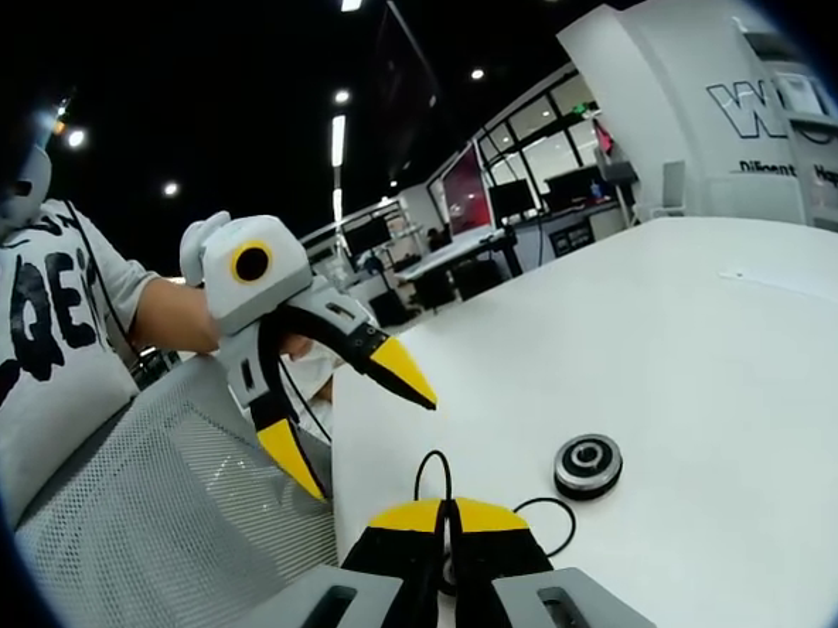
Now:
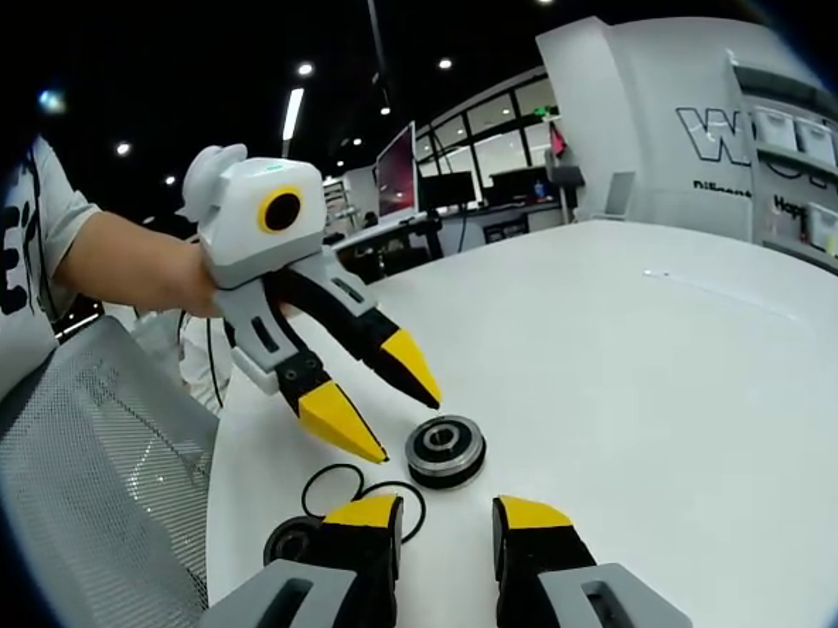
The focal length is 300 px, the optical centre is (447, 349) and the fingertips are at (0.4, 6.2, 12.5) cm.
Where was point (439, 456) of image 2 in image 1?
[587, 471]
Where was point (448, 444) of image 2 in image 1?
[593, 461]
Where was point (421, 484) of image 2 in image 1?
[566, 499]
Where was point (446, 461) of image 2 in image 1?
[592, 477]
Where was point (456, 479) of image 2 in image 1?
[597, 493]
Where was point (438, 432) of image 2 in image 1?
[583, 449]
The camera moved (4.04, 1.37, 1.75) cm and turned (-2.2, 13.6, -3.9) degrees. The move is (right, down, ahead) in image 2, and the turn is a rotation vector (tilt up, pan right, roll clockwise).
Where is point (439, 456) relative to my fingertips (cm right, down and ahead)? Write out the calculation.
Same point in image 1: (587, 471)
Lens distortion: too large to triangulate
Estimated depth ≈ 14.5 cm
Right of the camera ≈ -0.4 cm
Down from the camera ≈ 5.4 cm
Offset = (right, down, depth) − fingertips = (-0.4, 5.4, 14.5) − (0.4, 6.2, 12.5) = (-0.8, -0.8, 2.0) cm
Is that point where the fingertips would close? no
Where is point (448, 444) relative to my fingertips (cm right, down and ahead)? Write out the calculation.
Same point in image 1: (593, 461)
Lens distortion: too large to triangulate
Estimated depth ≈ 14.7 cm
Right of the camera ≈ 0.0 cm
Down from the camera ≈ 4.8 cm
Offset = (right, down, depth) − fingertips = (0.0, 4.8, 14.7) − (0.4, 6.2, 12.5) = (-0.4, -1.4, 2.2) cm
Is that point where the fingertips would close? no
